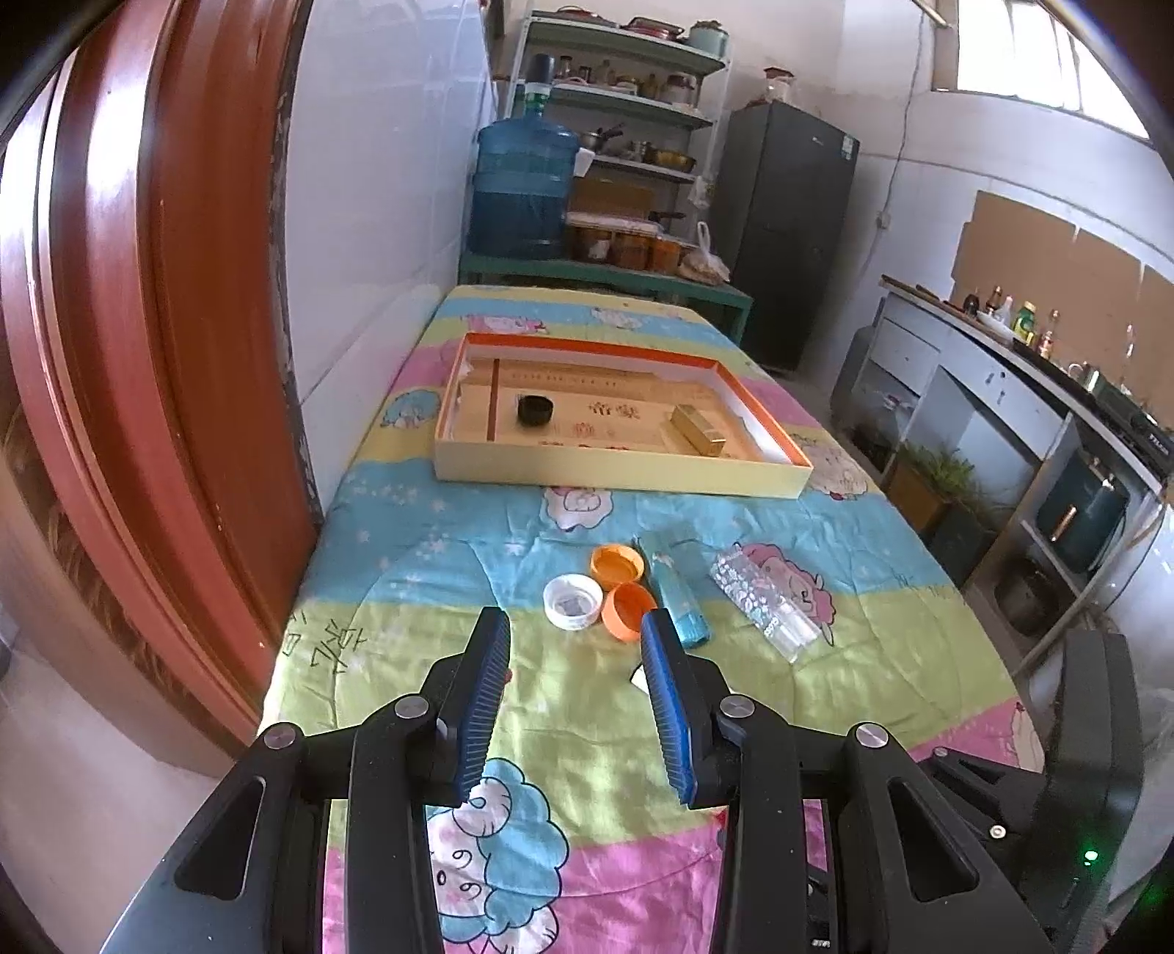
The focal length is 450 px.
Along the image's vertical axis, the white cap near (571, 601) is displaced from the gold box near (698, 430) in this direction: down.
In image terms, the vertical direction the white cap near (571, 601) must move to reach the black cap near (535, 410) is up.
Pushing the black cap near (535, 410) to the white cap near (571, 601) moves it, in depth from the camera, closer
